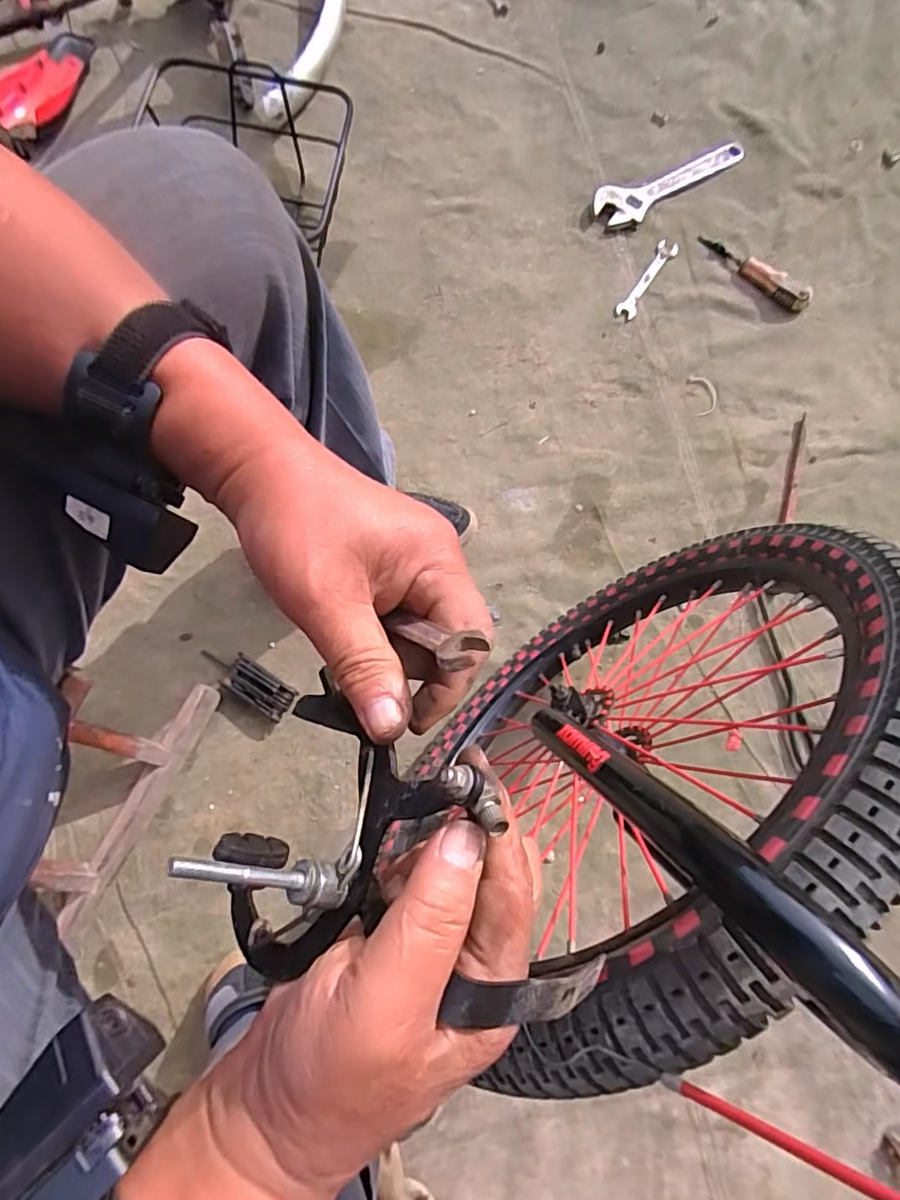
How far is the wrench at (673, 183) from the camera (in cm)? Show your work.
Edges: (591, 211), (743, 159)
Real size across the line of sight ≈ 23.7 cm
Size in the image = √((743 - 591)² + (211 - 159)²) = 161 px
Focal length ≈ 590 px
Depth = focal length × real size / size in the image = 590 × 23.7 / 161 = 86.9 cm
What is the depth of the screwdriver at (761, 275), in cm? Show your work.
Edges: (698, 239), (807, 307)
Real size across the line of sight ≈ 18.5 cm
Size in the image = √((807 - 698)² + (307 - 239)²) = 128 px
Depth = focal length × real size / size in the image = 590 × 18.5 / 128 = 85.3 cm
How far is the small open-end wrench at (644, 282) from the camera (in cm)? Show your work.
Edges: (674, 243), (622, 320)
Real size across the line of sight ≈ 13.5 cm
Size in the image = √((674 - 622)² + (320 - 243)²) = 93 px
Depth = focal length × real size / size in the image = 590 × 13.5 / 93 = 85.6 cm
